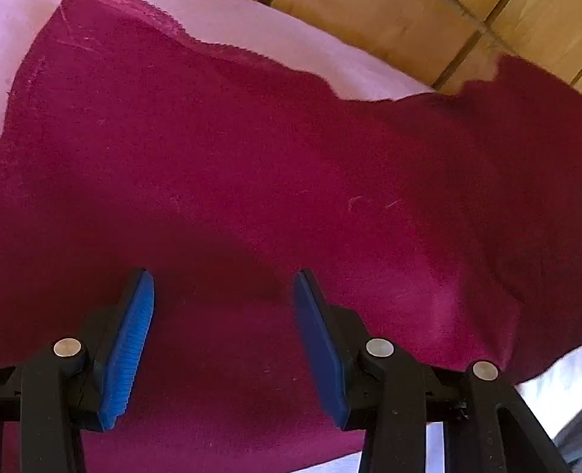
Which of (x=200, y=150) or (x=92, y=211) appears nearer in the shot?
(x=92, y=211)

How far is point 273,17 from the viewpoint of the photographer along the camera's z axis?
0.450 meters

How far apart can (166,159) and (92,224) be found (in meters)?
0.044

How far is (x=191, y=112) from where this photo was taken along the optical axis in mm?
165

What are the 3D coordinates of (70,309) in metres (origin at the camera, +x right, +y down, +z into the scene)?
(-0.069, 0.025, 0.102)

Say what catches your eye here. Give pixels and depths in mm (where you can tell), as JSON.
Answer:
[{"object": "dark red garment", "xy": [200, 171], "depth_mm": 153}, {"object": "raised cloth", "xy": [554, 147]}]

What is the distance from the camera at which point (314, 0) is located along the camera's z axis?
0.513m

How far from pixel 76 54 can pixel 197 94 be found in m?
0.069

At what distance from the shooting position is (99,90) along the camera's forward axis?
0.146 meters

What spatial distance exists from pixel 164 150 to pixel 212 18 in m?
0.287

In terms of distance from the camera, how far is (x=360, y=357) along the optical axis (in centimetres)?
7.8

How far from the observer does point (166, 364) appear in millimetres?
111

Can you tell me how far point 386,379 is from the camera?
2.78 inches

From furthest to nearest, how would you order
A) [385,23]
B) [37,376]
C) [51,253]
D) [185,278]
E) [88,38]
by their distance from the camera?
[385,23]
[88,38]
[185,278]
[51,253]
[37,376]

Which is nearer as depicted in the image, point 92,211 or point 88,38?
point 92,211

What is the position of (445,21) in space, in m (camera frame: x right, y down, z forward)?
(0.308, -0.379, 0.570)

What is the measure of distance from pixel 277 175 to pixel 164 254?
0.066 metres

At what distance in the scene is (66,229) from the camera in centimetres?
11.4
